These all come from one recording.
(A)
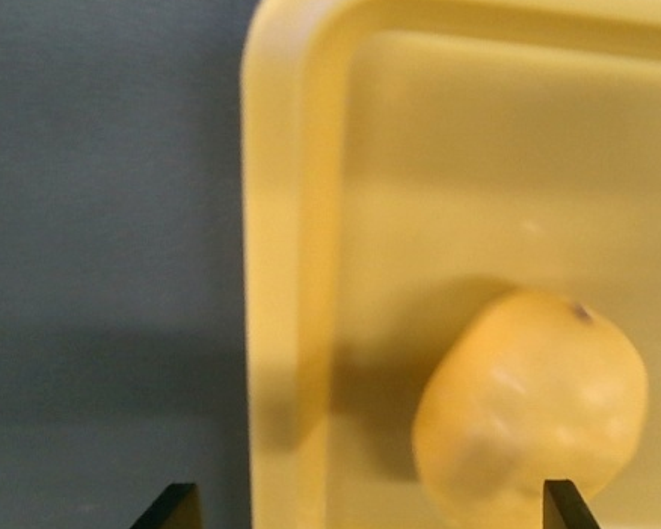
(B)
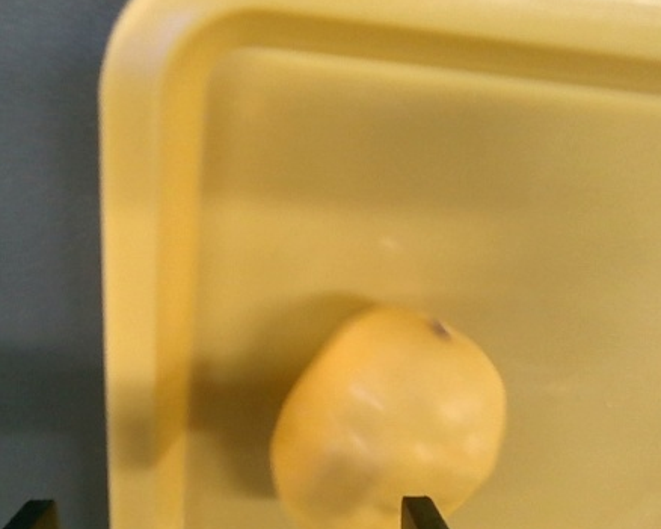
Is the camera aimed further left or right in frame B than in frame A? right
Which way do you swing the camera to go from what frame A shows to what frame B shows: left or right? right
